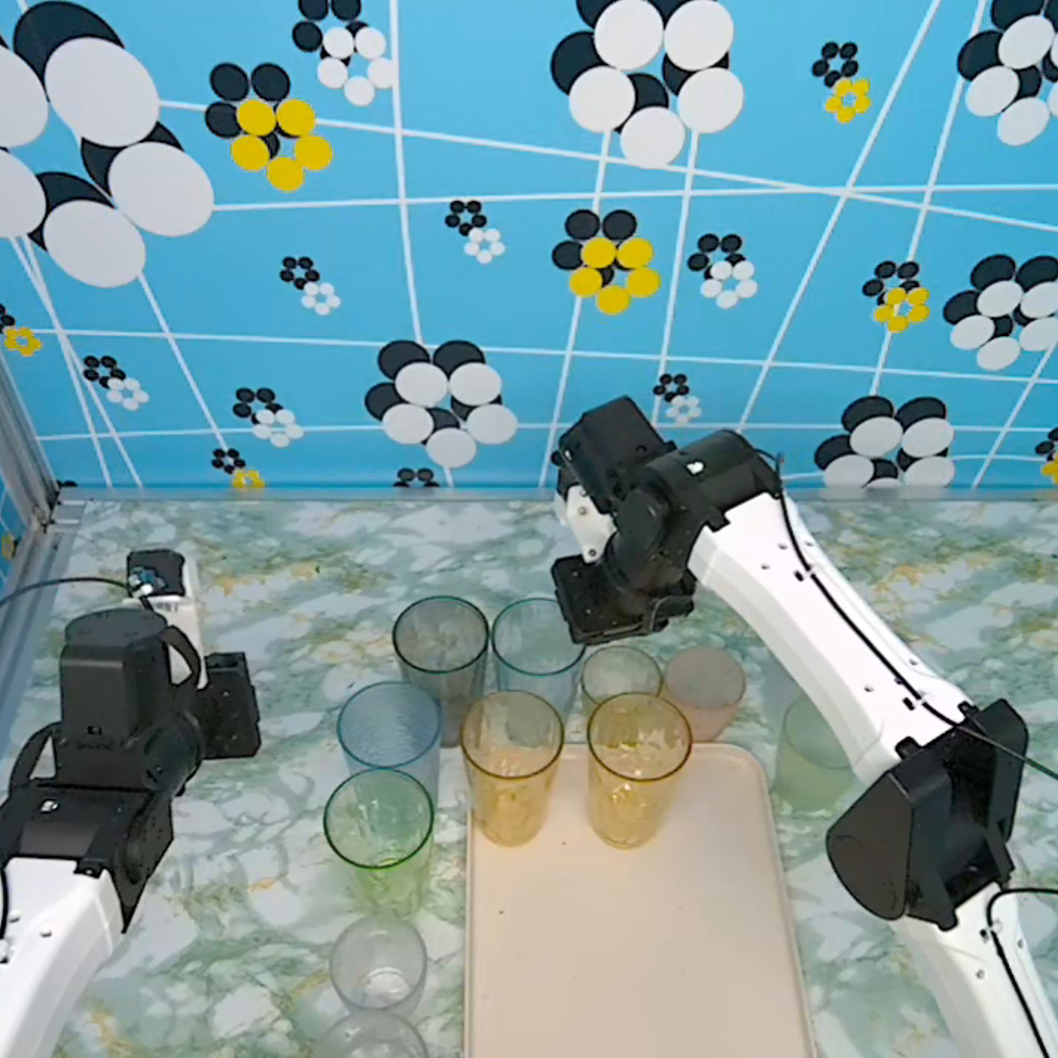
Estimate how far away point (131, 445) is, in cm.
122.6
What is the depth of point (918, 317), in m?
1.096
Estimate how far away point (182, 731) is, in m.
0.684
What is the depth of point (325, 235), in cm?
103.6
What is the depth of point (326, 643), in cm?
110.6
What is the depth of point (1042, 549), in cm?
117.1
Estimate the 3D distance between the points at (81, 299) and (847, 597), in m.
0.806
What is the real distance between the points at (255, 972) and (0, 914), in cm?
41.1
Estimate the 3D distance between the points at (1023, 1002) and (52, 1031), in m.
0.533
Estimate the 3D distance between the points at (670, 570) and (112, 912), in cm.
41.4
